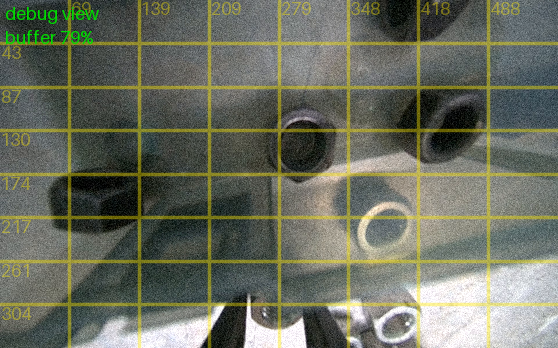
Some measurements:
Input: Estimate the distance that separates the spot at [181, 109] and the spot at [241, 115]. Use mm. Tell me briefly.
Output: approx 20 millimetres
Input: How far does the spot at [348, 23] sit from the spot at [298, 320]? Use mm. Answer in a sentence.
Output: I'd say 125 millimetres.
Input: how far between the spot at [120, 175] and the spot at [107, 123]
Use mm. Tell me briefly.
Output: Estimated: 18 millimetres.
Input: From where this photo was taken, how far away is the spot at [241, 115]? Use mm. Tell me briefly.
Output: Around 68 millimetres.
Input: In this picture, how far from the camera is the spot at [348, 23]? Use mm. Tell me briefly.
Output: Roughly 62 millimetres.
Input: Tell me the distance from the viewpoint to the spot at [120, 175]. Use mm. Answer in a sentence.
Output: That's 63 millimetres.
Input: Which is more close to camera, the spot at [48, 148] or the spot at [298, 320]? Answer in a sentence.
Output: The spot at [48, 148] is in front.
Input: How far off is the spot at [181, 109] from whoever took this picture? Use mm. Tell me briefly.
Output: About 66 millimetres from the camera.
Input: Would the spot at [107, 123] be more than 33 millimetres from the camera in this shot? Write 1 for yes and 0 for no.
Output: 1
